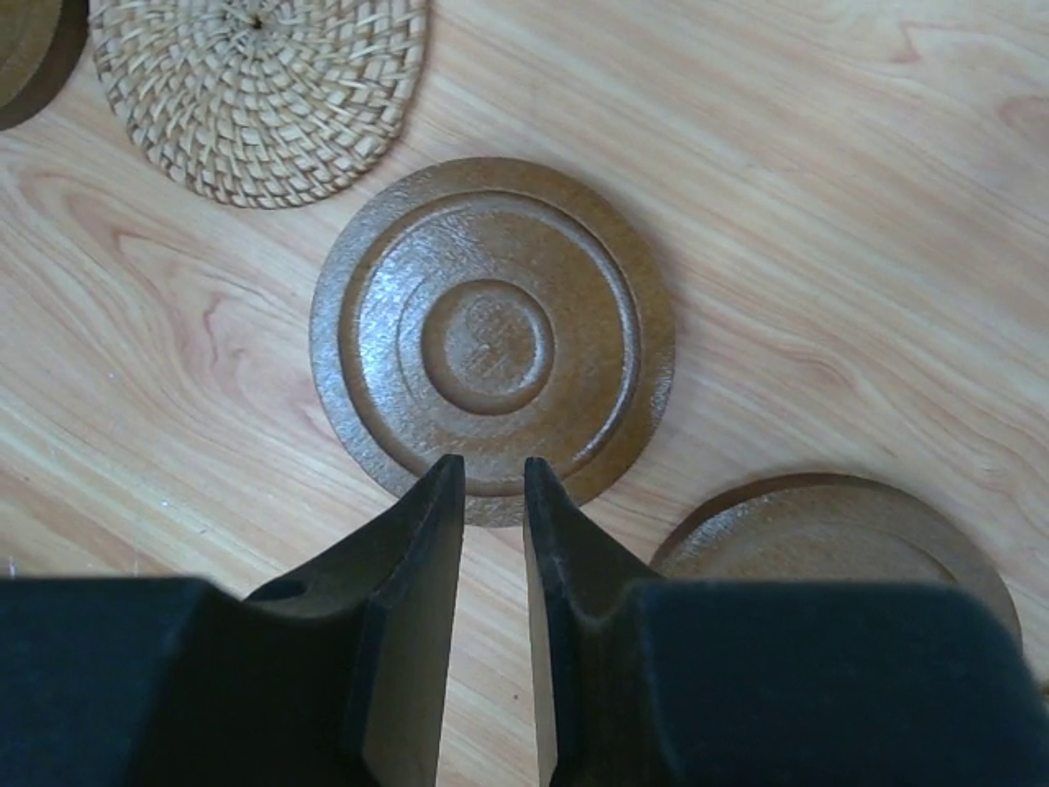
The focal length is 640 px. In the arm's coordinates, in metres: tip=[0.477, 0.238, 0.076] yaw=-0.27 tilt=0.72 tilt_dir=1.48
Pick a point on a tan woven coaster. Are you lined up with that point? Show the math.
Tan woven coaster: pixel (264, 102)
Going straight down, the gripper lands at: (521, 430)
Gap right in the image ≈ -0.078 m
Gap up in the image ≈ 0.098 m
Image right, in the arm's axes = (cos(yaw), sin(yaw)) = (cos(-0.27), sin(-0.27)) = (0.964, -0.267)
Image up, in the arm's axes = (-sin(yaw), cos(yaw)) = (0.267, 0.964)
Move = gap right × image right + gap up × image up = -0.078 × (0.964, -0.267) + 0.098 × (0.267, 0.964) = (-0.049, 0.115) m
New position = tip + move = (0.477, 0.238) + (-0.049, 0.115) = (0.428, 0.353) m
Distance to move = √((-0.049)² + 0.115²) = 0.125 m
Lined up (within 0.02 m)? 0.125 ≥ 0.02, so no
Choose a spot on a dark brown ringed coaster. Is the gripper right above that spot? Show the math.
Dark brown ringed coaster: pixel (41, 31)
Going straight down, the gripper lands at: (521, 430)
Gap right in the image ≈ -0.150 m
Gap up in the image ≈ 0.121 m
Image right, in the arm's axes = (cos(yaw), sin(yaw)) = (cos(-0.27), sin(-0.27)) = (0.964, -0.267)
Image up, in the arm's axes = (-sin(yaw), cos(yaw)) = (0.267, 0.964)
Move = gap right × image right + gap up × image up = -0.150 × (0.964, -0.267) + 0.121 × (0.267, 0.964) = (-0.112, 0.157) m
New position = tip + move = (0.477, 0.238) + (-0.112, 0.157) = (0.365, 0.395) m
Distance to move = √((-0.112)² + 0.157²) = 0.193 m
Lined up (within 0.02 m)? 0.193 ≥ 0.02, so no
